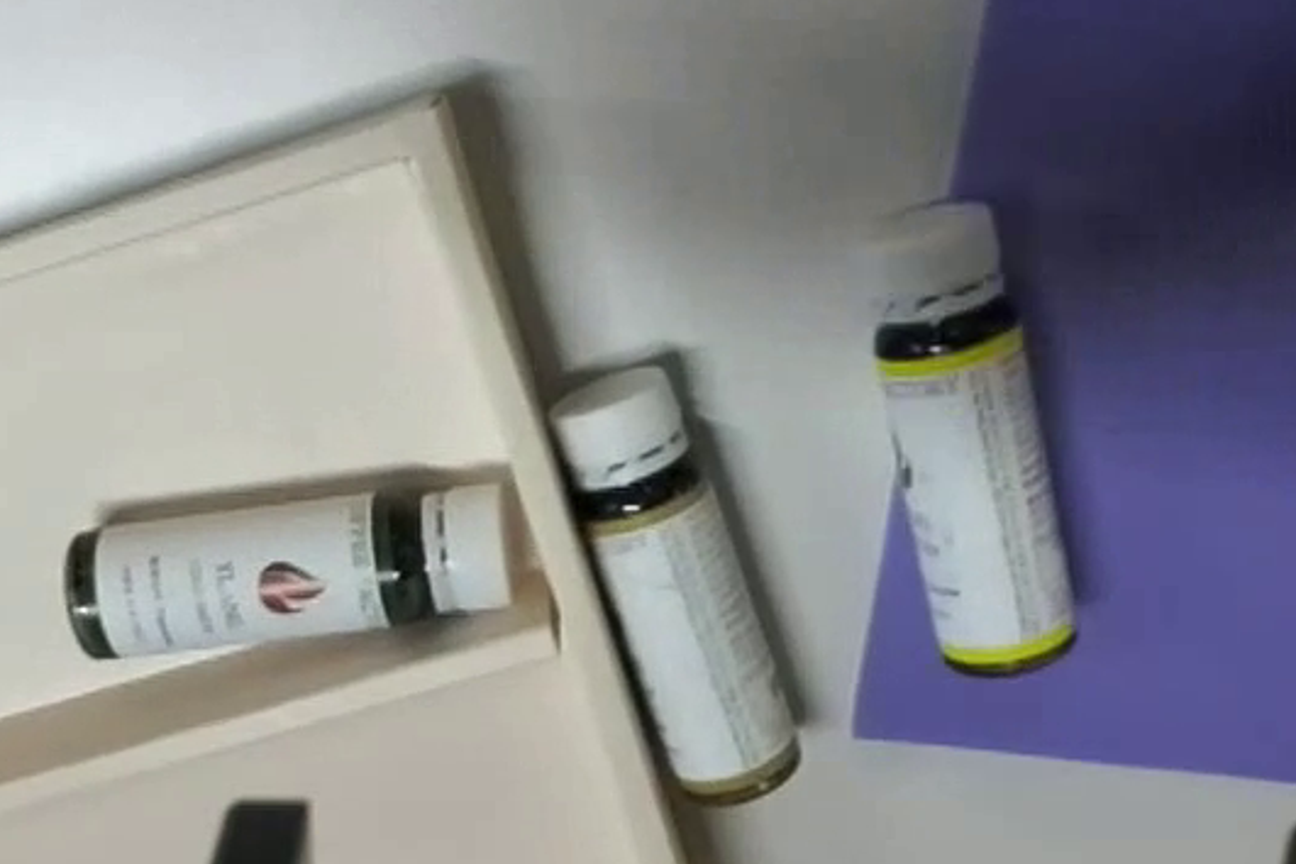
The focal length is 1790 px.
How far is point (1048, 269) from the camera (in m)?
0.306
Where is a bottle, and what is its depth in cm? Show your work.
Location: (645, 508)
Opposite edges: (601, 378), (751, 799)
Apparent span = √((751 − 601)² + (799 − 378)²) = 447 px
True span ≈ 8.1 cm
Distance = focal length × true span / apparent span = 1790 × 8.1 / 447 = 32.4 cm
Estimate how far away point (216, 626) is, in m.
0.315
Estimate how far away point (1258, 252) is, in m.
0.302
